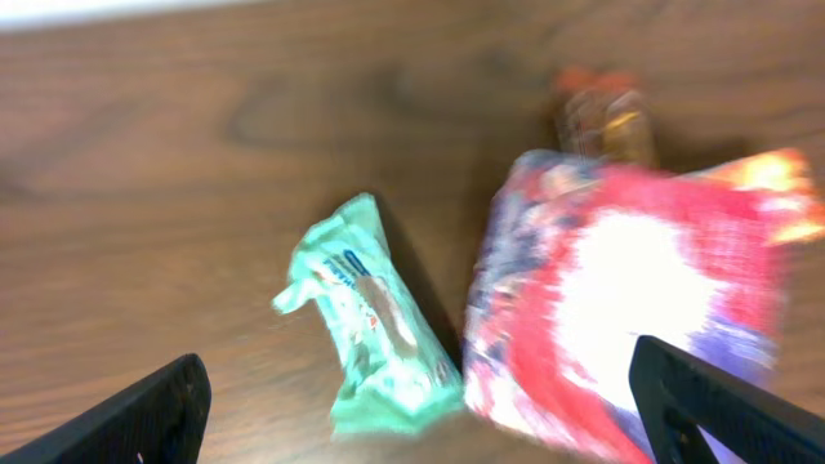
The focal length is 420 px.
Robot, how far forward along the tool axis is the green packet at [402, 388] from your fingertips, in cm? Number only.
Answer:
7.6
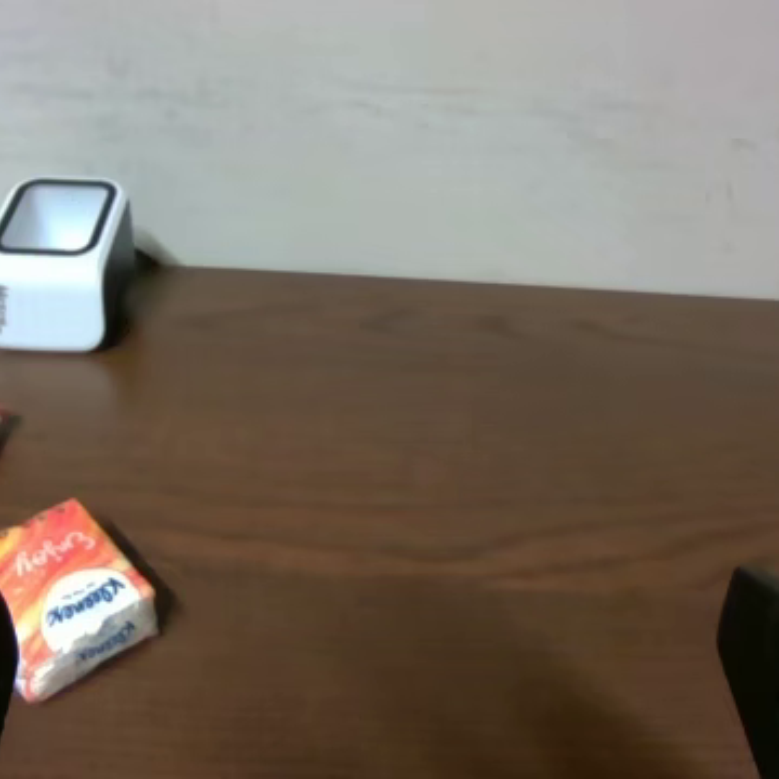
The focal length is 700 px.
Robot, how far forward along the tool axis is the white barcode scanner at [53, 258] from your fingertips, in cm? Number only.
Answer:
37.8
